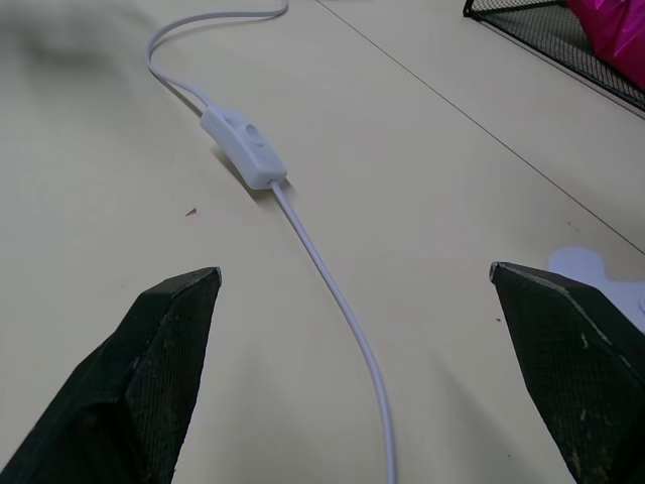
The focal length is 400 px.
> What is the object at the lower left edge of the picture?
It is a dark gripper finger.
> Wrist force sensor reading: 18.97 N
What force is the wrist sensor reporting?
18.97 N
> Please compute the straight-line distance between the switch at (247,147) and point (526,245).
17.3 cm.
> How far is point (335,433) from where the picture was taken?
14.6 cm.
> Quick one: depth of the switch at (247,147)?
21.7 cm.
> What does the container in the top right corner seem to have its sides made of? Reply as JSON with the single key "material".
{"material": "black mesh"}
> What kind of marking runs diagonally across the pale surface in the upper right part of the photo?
A thin, dark, straight line runs across it.
